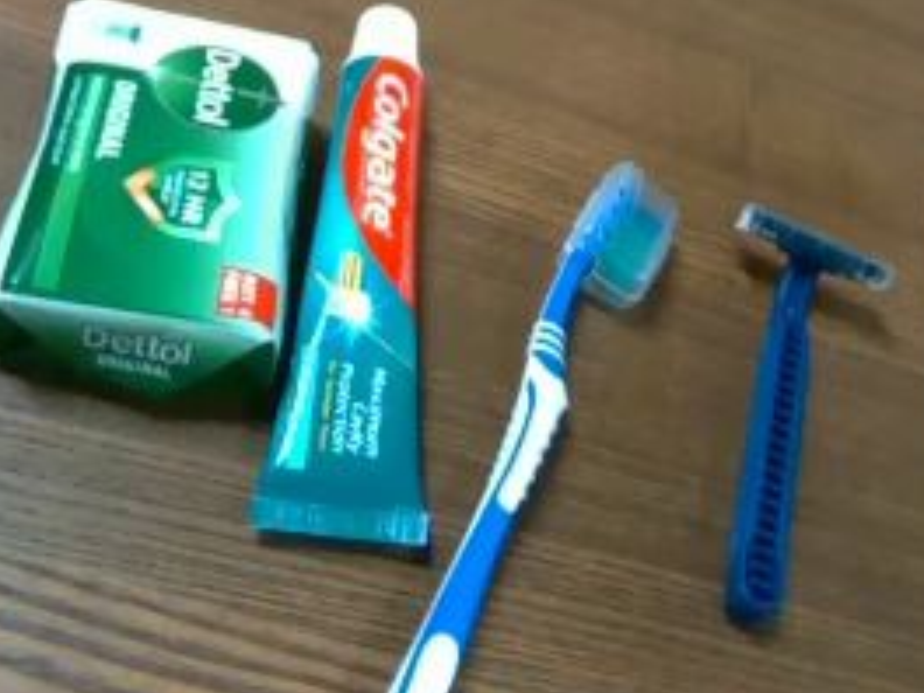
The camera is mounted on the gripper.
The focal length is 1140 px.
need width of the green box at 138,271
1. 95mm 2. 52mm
2
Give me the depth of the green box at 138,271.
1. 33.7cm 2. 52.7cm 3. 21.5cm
3
